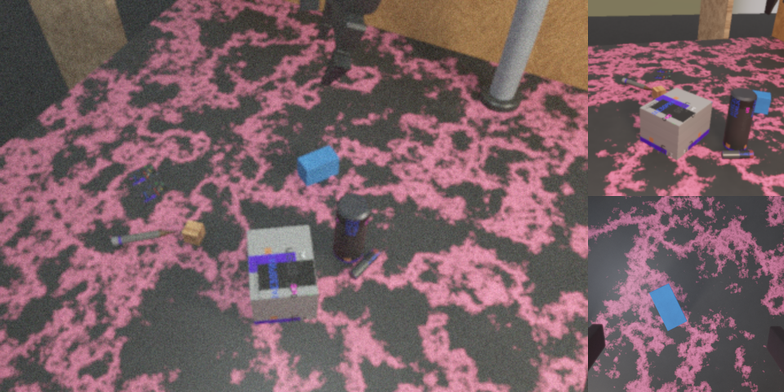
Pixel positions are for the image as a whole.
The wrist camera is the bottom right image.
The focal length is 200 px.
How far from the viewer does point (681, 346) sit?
0.38m

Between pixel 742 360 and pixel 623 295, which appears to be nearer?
pixel 623 295

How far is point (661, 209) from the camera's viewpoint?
378 mm

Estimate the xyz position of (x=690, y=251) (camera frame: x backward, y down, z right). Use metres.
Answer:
(-0.385, -0.083, 0.009)

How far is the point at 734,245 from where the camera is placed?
0.40 metres

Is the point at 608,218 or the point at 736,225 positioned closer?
the point at 608,218

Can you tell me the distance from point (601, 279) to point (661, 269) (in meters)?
0.11

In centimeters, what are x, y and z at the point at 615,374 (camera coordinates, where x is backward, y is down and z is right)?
(-36.8, 14.9, -13.1)

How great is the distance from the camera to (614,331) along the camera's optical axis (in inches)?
14.46

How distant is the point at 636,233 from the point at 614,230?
4.0cm

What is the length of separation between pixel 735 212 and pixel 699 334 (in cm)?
24.8

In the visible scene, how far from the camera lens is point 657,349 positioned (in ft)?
1.24

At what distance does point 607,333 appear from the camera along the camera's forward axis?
36.6 cm

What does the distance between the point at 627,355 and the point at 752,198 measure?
15.33 inches

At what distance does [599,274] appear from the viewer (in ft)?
1.19

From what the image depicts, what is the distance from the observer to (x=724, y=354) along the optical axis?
393mm

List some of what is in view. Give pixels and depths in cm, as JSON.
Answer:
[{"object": "box", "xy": [668, 306], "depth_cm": 33.1}]
